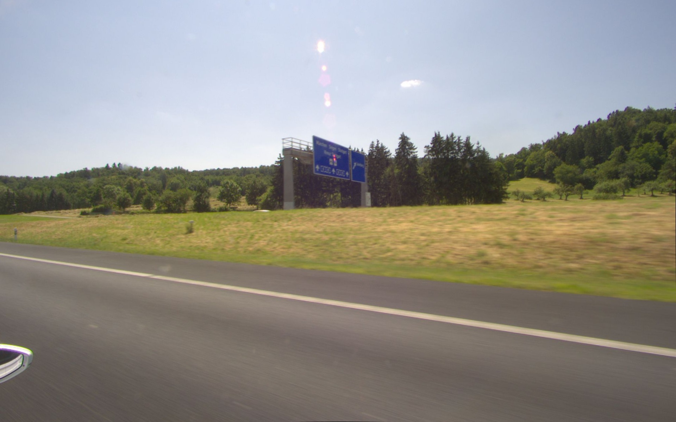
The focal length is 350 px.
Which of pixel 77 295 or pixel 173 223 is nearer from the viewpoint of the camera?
pixel 77 295

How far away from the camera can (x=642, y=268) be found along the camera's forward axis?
30.7 feet

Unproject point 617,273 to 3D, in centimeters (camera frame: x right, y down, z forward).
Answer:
(760, 147, 940)

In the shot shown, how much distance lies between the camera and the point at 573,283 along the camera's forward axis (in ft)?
27.0

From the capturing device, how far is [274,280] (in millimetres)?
8441

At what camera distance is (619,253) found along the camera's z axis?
1026cm

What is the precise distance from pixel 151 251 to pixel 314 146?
24.4 metres

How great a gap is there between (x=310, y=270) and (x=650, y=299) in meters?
7.69

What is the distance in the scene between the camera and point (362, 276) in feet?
29.6

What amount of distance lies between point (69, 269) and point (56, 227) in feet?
100

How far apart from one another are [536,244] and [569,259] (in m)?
1.36

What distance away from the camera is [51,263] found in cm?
1168

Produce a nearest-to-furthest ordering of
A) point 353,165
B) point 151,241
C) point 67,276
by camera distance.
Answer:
point 67,276 → point 151,241 → point 353,165

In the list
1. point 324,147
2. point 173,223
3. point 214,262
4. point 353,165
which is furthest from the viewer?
point 353,165

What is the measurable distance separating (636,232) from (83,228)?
37264mm

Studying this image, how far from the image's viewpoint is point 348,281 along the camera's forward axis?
8.37m

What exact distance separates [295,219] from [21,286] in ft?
50.1

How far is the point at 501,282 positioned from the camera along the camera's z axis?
8.02 m

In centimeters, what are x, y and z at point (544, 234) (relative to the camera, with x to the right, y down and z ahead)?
(733, 60, 1232)

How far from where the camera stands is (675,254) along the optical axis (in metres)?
9.63

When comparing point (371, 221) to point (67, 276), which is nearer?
point (67, 276)

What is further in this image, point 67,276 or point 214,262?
point 214,262

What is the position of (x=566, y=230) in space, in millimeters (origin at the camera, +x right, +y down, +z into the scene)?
(8206, 452, 12425)
